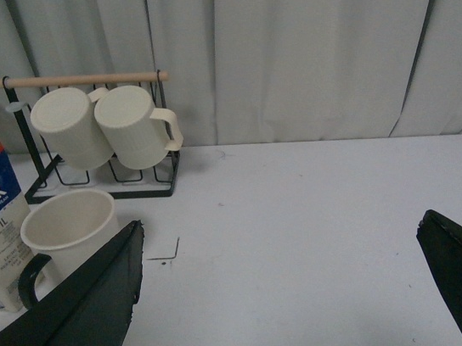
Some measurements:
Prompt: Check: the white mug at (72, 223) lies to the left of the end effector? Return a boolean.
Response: True

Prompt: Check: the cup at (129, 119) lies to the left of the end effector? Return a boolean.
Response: True

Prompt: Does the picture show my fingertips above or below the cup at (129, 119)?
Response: In the picture, the fingertips are below the cup at (129, 119).

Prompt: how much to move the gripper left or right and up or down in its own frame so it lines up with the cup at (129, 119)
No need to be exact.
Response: Aligning the claw with the cup at (129, 119) in the gripper's frame takes 15 centimeters left and 11 centimeters down.

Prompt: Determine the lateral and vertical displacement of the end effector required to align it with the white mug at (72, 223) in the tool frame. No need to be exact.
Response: To line the gripper up with the white mug at (72, 223) in its own frame, it should move 21 centimeters left and 21 centimeters down.

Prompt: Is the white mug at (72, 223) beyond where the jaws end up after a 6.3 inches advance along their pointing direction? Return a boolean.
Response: True

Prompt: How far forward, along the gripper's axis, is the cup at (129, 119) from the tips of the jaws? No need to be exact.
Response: Counting only the direction the gripper points, the cup at (129, 119) is ahead of the jaw tips by 31 centimeters.

